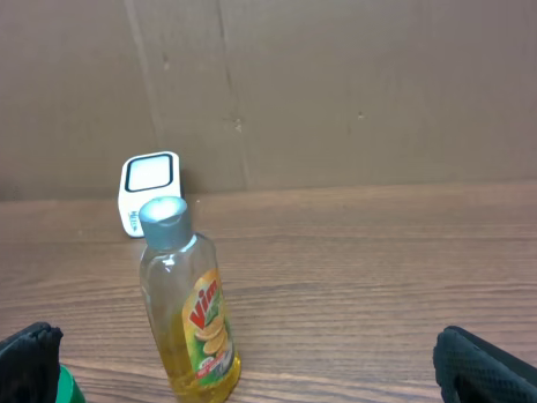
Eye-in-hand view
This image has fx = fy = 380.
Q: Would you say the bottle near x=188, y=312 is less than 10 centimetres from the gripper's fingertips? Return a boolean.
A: False
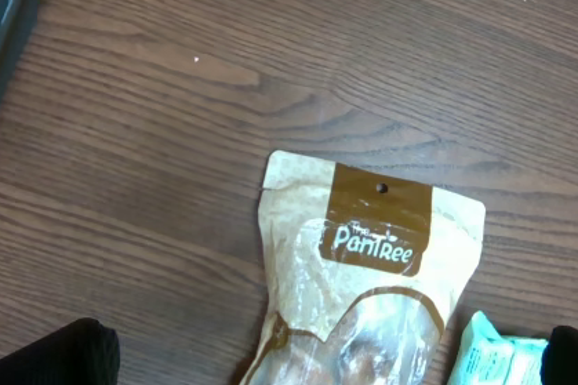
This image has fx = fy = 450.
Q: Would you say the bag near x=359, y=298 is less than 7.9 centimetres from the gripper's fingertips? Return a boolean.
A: False
